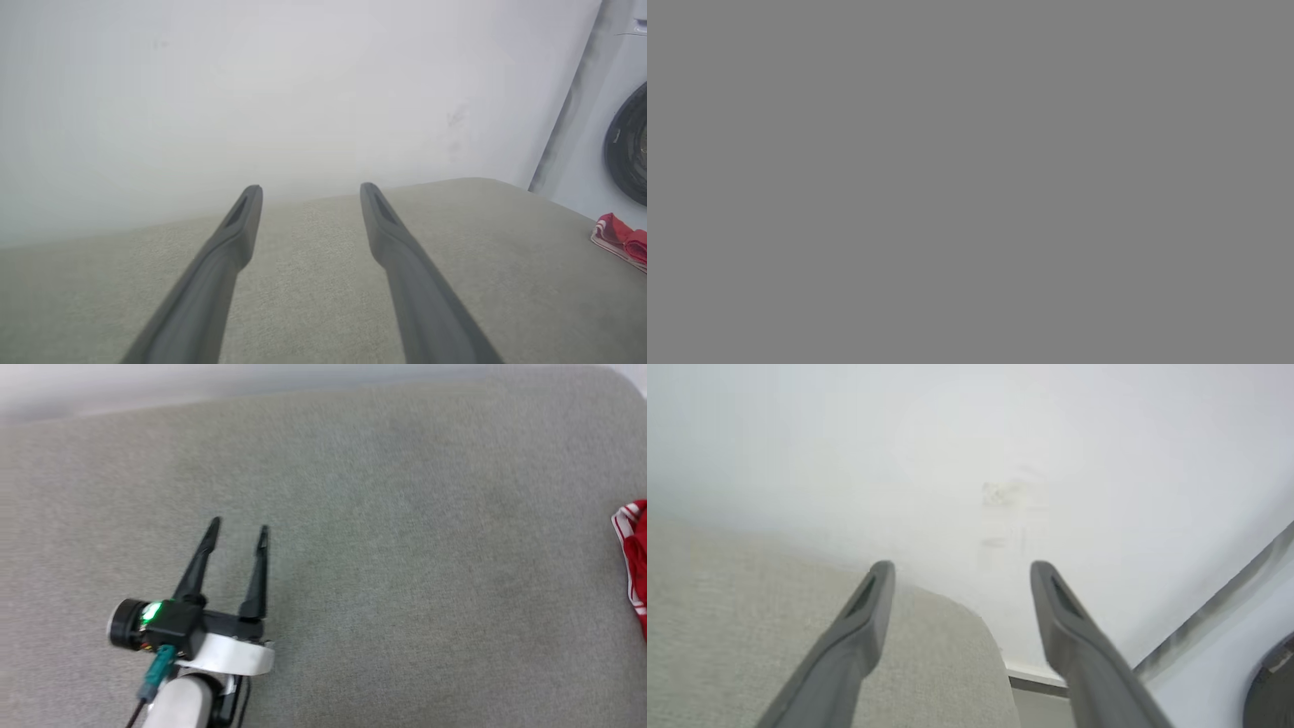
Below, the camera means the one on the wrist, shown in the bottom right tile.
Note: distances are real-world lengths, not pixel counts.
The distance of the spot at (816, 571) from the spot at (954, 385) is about 32 cm.
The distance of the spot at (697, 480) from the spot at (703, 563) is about 24 cm.
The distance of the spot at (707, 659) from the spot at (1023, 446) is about 49 cm.
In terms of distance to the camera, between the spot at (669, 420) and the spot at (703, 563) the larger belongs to the spot at (669, 420).
